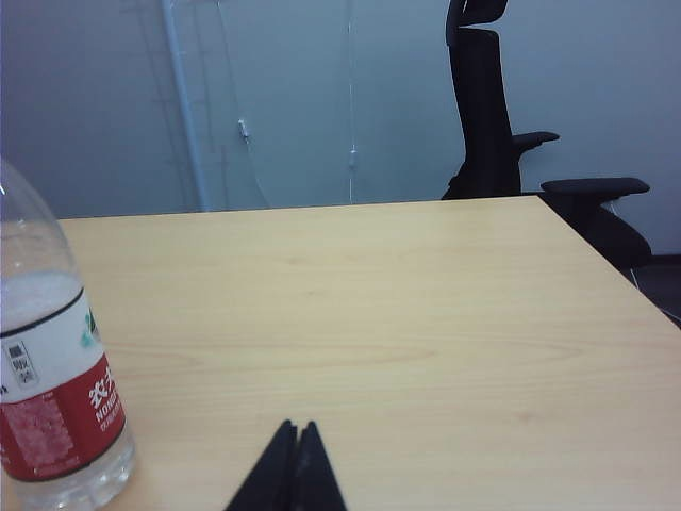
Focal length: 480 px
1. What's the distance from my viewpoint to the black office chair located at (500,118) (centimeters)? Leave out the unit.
117.0
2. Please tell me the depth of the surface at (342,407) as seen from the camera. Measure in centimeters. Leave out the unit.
34.2
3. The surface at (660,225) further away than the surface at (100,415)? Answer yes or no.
Yes.
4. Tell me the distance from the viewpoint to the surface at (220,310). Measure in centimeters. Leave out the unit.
47.4
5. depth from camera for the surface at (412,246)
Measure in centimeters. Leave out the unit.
58.5
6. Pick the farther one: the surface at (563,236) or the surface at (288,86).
surface at (288,86)
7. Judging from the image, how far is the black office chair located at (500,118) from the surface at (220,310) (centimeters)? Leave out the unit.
93.4
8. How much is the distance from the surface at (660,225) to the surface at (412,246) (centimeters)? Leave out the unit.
167.9
